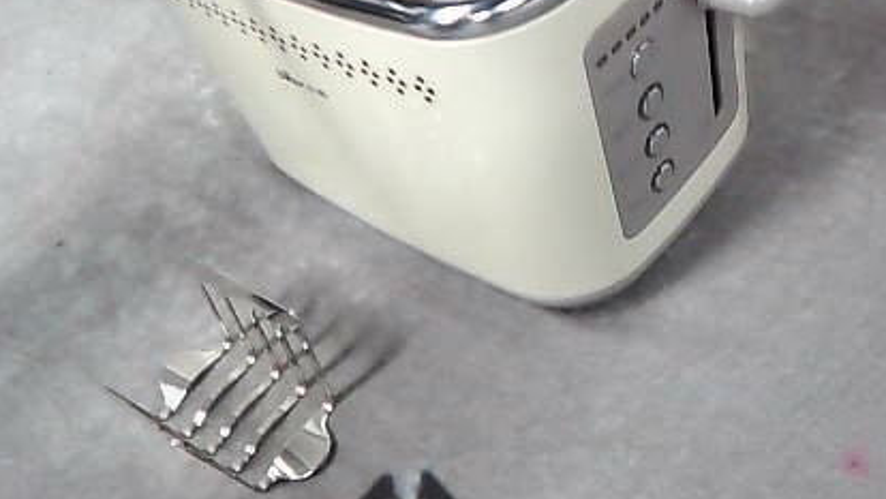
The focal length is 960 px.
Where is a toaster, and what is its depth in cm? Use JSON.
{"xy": [514, 91], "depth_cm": 32.3}
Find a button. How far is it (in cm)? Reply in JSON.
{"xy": [653, 99], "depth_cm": 35.9}
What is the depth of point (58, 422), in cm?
50.3
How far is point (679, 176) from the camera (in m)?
0.401
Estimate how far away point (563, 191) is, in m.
0.363
